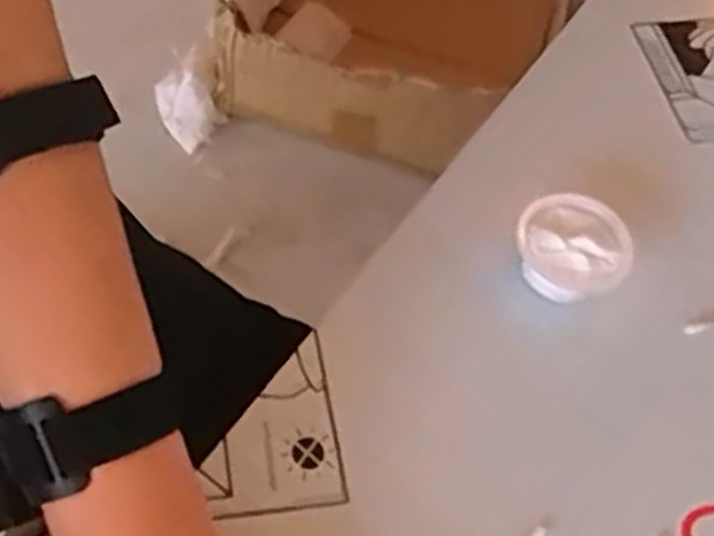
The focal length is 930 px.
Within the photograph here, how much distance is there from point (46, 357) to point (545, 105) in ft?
1.065

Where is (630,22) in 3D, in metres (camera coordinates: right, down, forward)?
(0.162, -0.148, 0.567)

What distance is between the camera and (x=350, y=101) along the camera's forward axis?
96.7 cm

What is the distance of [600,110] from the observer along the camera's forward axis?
53.5 centimetres

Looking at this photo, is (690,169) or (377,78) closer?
(690,169)

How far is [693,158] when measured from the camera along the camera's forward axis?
1.722 ft

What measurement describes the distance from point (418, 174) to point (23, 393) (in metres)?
0.700

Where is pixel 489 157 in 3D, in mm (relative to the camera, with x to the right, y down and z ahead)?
(69, -60, 501)

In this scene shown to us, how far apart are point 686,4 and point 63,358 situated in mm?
444

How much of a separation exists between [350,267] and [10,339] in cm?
65.2

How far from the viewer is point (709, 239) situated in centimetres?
49.6

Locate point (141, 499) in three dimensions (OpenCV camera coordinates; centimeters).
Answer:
(-7.8, 8.2, 33.4)

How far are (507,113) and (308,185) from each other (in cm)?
49.2

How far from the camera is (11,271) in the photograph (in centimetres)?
30.9

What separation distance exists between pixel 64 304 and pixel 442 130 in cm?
65.8

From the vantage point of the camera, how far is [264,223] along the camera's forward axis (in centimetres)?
99.8

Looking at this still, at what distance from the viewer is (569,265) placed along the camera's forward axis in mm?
445

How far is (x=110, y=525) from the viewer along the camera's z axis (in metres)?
0.328

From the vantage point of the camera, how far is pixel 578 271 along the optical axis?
1.458ft

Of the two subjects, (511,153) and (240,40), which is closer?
(511,153)

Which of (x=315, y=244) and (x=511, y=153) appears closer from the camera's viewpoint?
(x=511, y=153)
